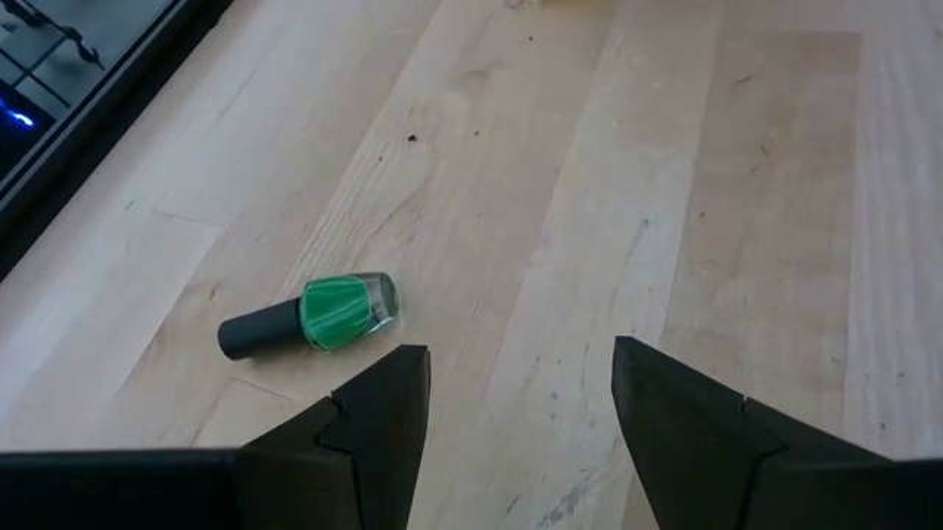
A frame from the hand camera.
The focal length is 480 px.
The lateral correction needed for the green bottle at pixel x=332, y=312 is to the left.
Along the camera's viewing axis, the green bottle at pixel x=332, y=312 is 0.16 metres out.
